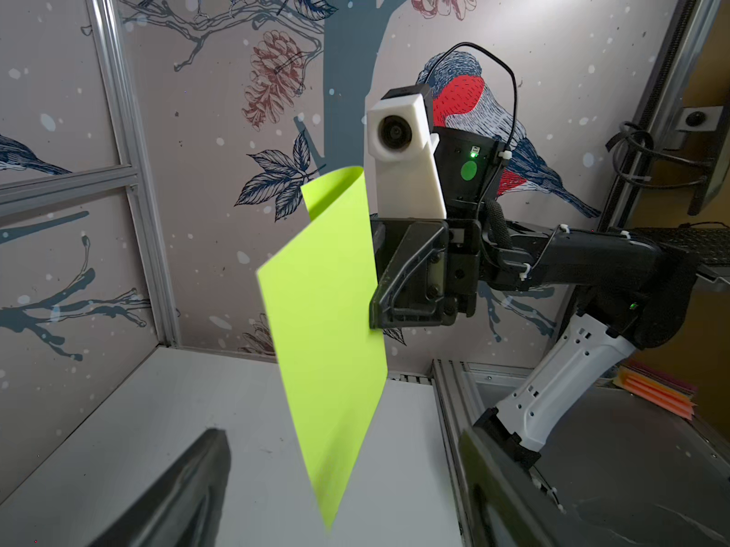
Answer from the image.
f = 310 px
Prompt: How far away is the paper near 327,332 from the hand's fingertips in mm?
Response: 36

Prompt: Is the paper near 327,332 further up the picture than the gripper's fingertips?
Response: yes

